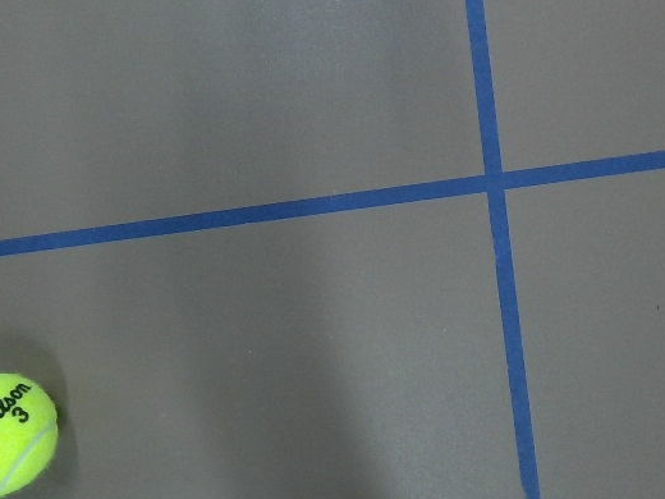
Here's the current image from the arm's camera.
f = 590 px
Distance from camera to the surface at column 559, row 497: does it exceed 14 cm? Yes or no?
Yes
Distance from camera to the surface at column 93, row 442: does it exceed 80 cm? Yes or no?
No
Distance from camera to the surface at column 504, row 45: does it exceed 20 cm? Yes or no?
Yes
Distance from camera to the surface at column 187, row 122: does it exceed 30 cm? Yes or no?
Yes
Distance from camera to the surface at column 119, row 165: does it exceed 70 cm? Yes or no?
No
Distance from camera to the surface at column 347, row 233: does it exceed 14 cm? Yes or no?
Yes
